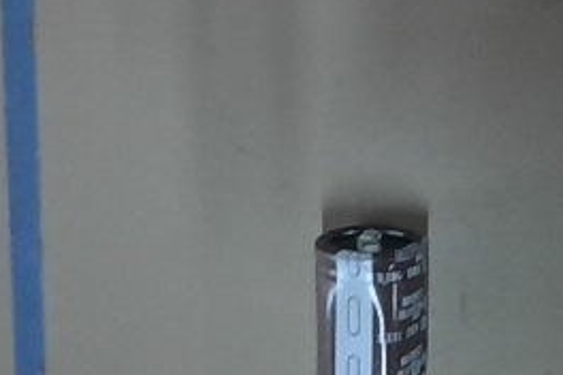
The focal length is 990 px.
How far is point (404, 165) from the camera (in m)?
0.274
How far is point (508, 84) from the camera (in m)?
0.266
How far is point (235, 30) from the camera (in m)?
0.272
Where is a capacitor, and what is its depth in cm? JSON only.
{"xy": [367, 267], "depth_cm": 25.1}
